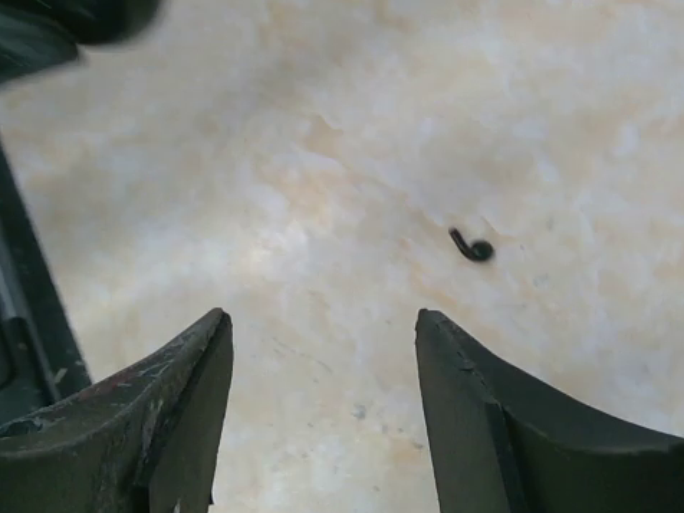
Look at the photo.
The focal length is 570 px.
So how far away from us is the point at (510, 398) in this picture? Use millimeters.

approx. 87 mm

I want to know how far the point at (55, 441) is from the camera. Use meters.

approx. 0.066 m

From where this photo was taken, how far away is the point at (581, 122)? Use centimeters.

approx. 38.4 cm

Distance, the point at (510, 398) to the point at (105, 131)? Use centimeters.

approx. 46.9 cm

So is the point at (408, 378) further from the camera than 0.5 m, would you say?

no

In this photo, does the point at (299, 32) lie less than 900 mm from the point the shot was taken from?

yes

